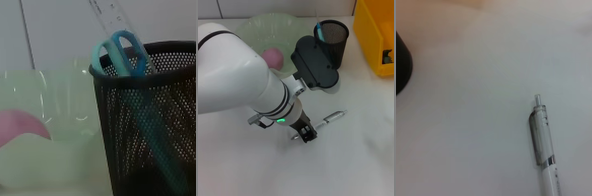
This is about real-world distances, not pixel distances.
The distance from the spot at pixel (101, 114) to the spot at pixel (13, 112) is 4.8 in.
The estimated distance from the spot at pixel (89, 10) to the spot at pixel (179, 188) is 12.3 in.
Out of the spot at pixel (179, 161) and the spot at pixel (13, 112), closest to the camera is the spot at pixel (179, 161).
The distance of the spot at pixel (163, 194) from the spot at pixel (179, 161) is about 1.0 in.
In camera coordinates, the spot at pixel (163, 194) has a depth of 16.4 in.
The distance between the lens and the spot at pixel (89, 10) is 26.8 in.
